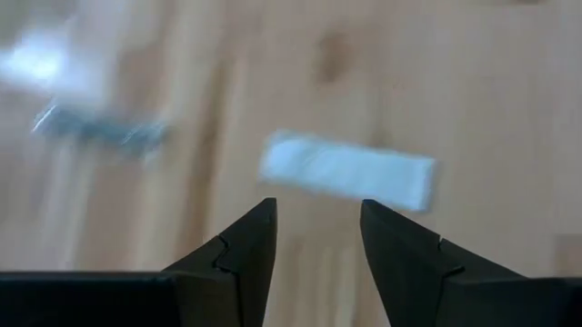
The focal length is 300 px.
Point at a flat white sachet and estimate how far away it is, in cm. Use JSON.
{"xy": [347, 171], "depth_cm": 16.7}
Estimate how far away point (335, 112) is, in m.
0.174
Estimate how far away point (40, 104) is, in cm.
21.2
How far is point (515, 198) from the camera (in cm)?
15.0
